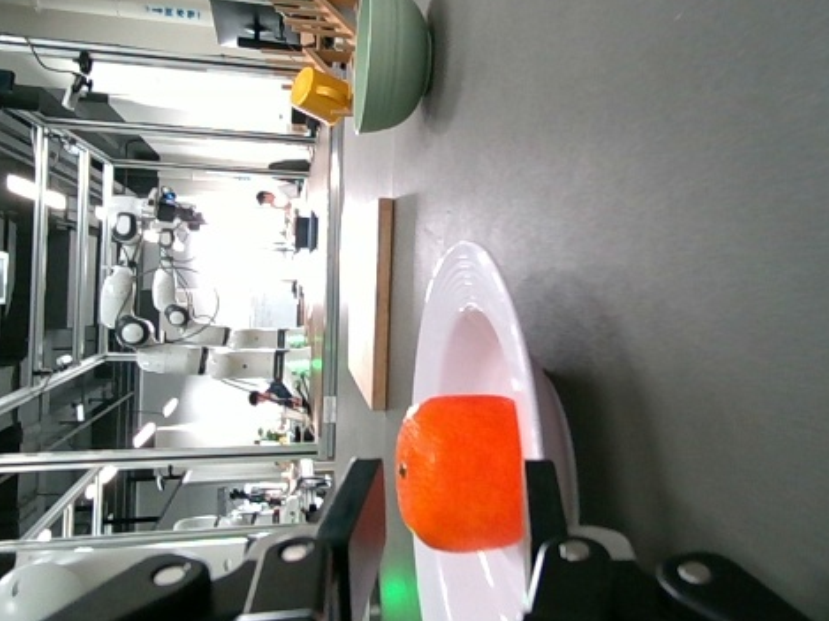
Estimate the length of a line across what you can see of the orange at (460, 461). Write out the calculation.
Actual size ≈ 6.3 cm
Edges: (460, 395), (460, 552)
Size in pixels = 552 - 395 = 157 px
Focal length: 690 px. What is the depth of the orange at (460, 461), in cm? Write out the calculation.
Depth = focal length · actual size / size in pixels = 690 · 6.3 / 157 = 27.7 cm
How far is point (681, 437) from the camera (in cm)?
19.8
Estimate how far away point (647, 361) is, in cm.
21.7
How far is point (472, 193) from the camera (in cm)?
43.5
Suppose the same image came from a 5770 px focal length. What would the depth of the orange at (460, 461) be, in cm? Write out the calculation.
Depth = focal length · actual size / size in pixels = 5770 · 6.3 / 157 = 231.5 cm
